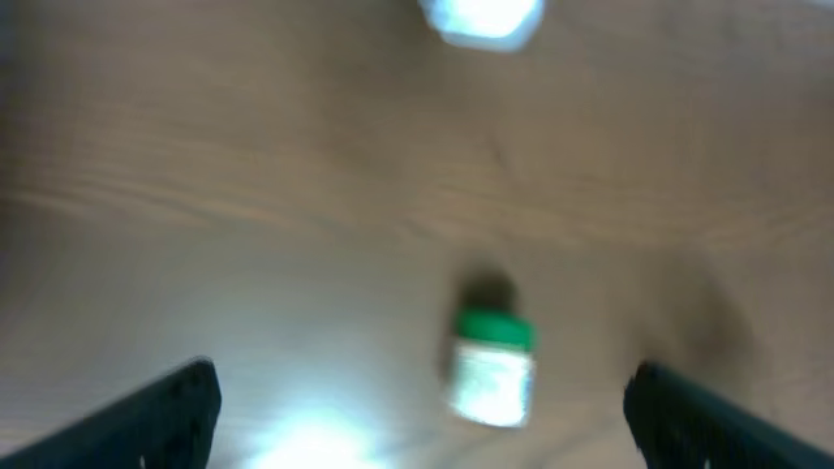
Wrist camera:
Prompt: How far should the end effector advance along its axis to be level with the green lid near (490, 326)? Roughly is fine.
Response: About 21 cm, forward only.

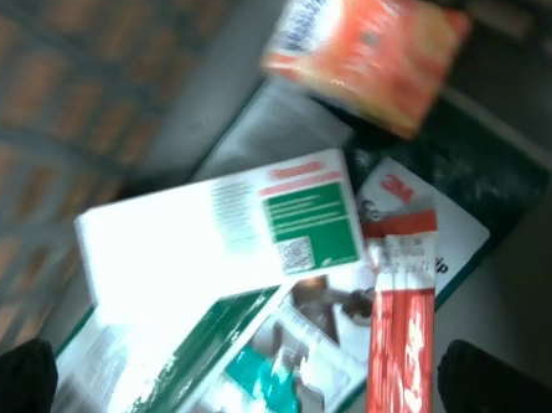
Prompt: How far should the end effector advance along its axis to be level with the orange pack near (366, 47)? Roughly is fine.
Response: About 11 cm, forward only.

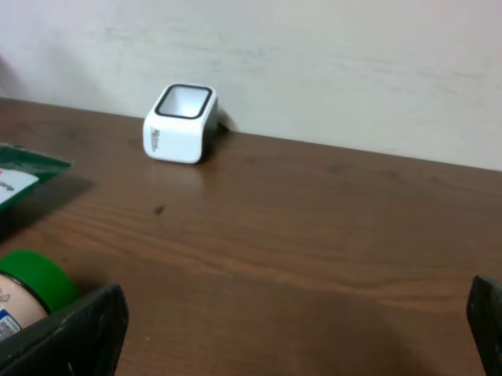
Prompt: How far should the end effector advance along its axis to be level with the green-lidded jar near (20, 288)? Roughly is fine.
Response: About 10 cm, forward only.

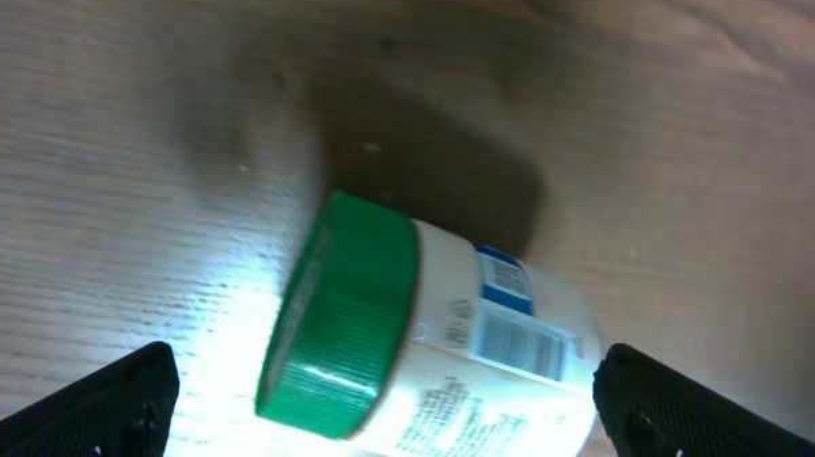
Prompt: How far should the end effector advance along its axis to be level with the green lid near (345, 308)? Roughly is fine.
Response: About 1 cm, forward only.

